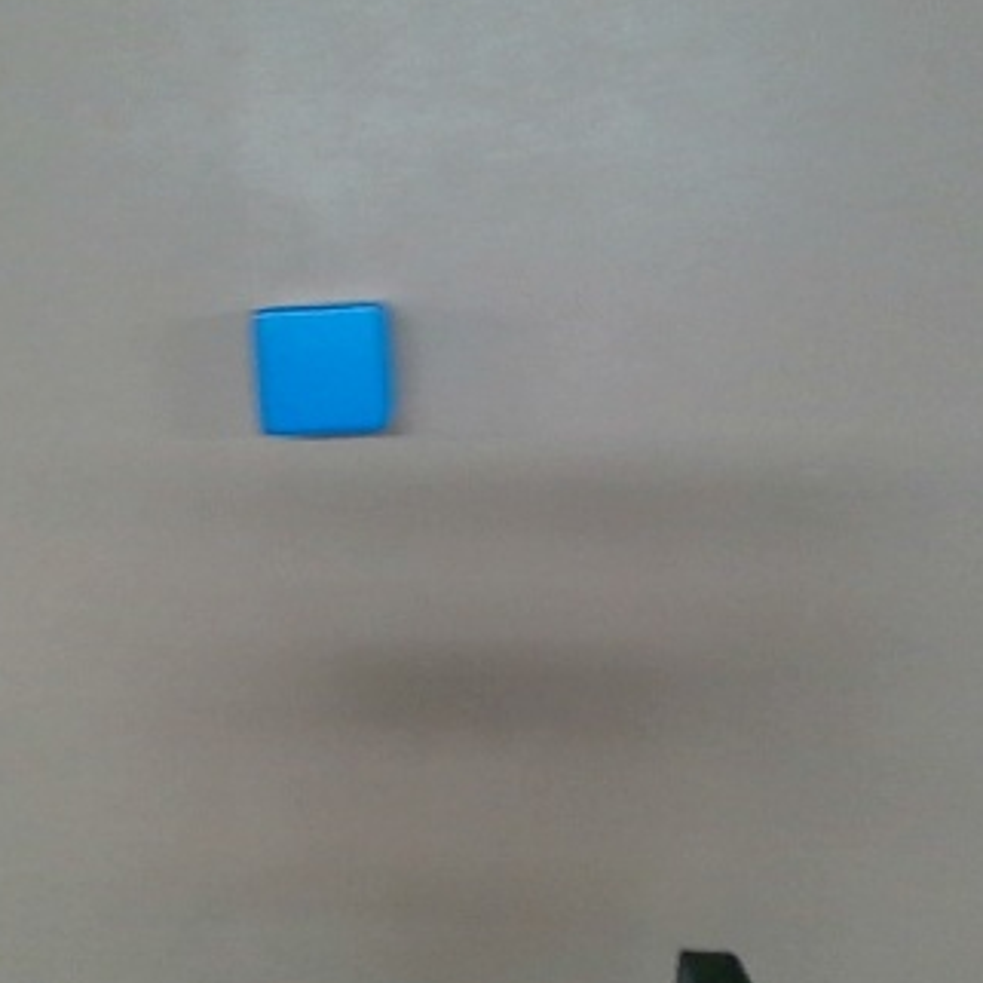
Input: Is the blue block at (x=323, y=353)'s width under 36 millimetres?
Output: no
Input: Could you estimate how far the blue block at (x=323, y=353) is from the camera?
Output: ~0.463 metres
